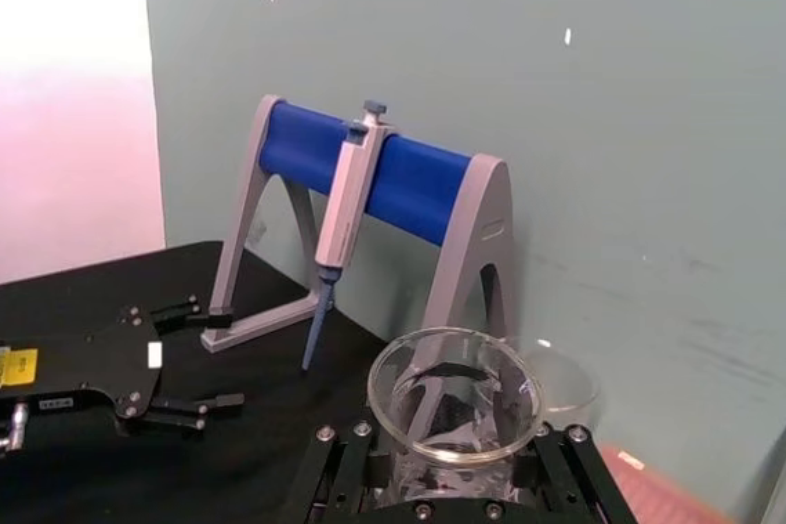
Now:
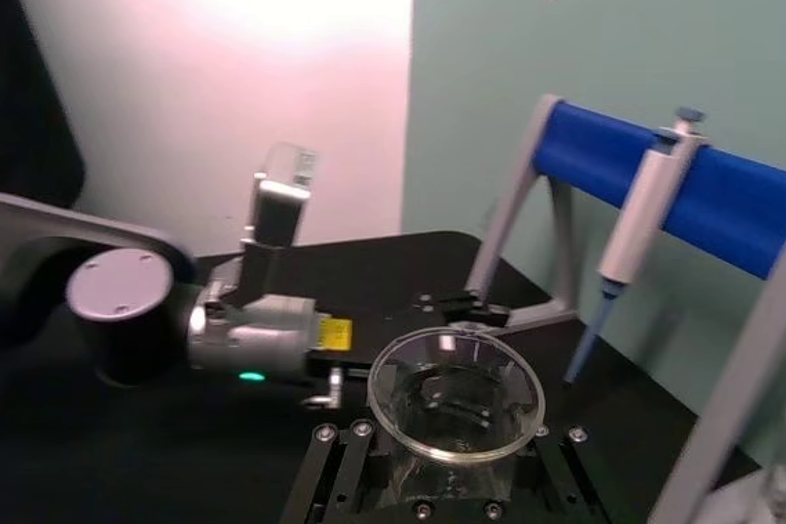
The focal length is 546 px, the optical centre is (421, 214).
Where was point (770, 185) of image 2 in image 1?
[439, 165]
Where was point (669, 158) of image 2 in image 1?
[360, 148]
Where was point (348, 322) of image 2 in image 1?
[34, 352]
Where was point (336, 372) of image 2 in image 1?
[20, 409]
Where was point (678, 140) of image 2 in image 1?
[367, 131]
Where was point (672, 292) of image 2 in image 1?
[404, 270]
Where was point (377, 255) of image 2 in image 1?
[122, 276]
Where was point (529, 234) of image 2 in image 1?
[285, 234]
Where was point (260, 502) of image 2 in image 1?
out of view
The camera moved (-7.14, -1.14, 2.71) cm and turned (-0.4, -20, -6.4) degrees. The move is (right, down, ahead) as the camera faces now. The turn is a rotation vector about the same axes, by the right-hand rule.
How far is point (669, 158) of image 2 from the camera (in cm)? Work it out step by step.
Same point in image 1: (360, 148)
Lens distortion: small
Without the rotation = (360, 148) rotated by (0.4, 20, 6.4) degrees = (561, 147)
Parallax in x = 561 - 669 = -108 px
Pixels from centre = 561 - 421 = 140 px
Depth = (focal length * move right - pixels from centre * move ahead) / parallax = (546 * (-7.14) - 140 * 2.71) / (-108) = (-3898.44 - 379.4) / (-108) = -4277.84 / (-108) = 39.6 cm
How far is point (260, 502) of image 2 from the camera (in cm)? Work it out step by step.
Same point in image 1: out of view, so can't triangulate
Depth: about 39.7 cm
